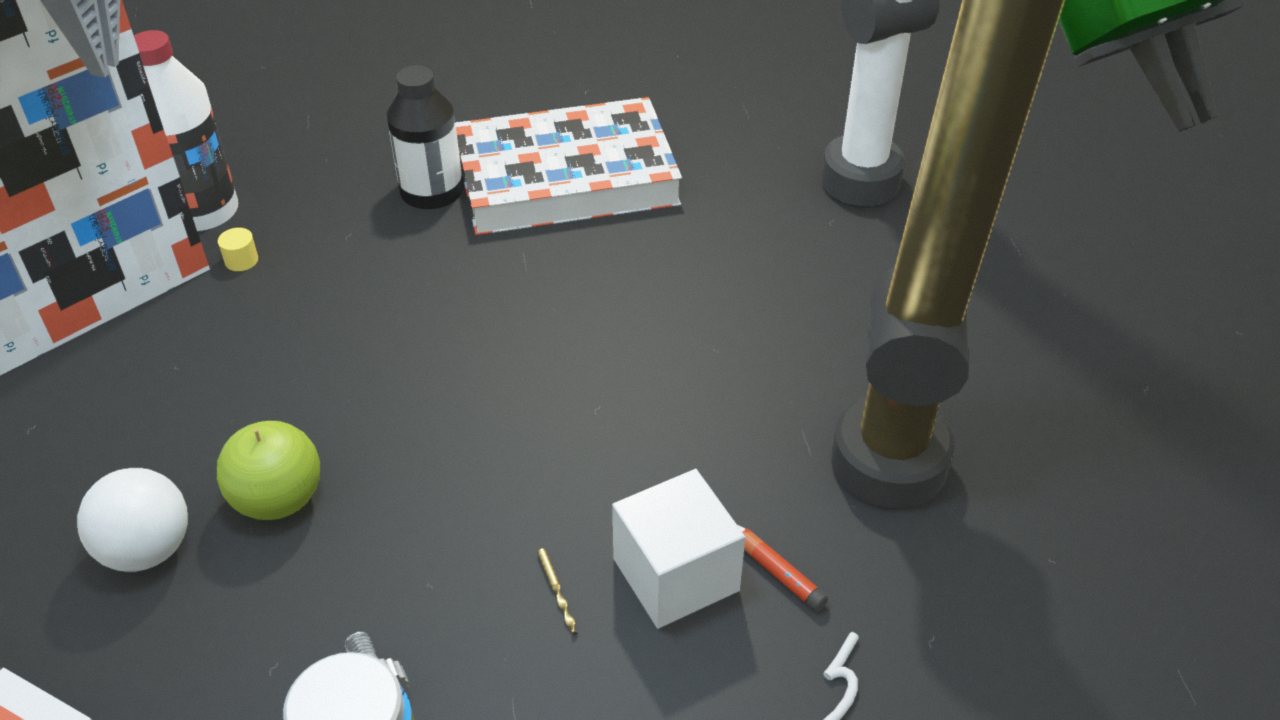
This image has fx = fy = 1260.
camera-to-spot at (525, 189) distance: 106.6 centimeters
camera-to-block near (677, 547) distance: 77.3 centimeters
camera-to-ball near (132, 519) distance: 79.0 centimeters
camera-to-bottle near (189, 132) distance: 100.9 centimeters
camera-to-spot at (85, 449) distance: 90.5 centimeters
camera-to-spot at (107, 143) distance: 91.2 centimeters
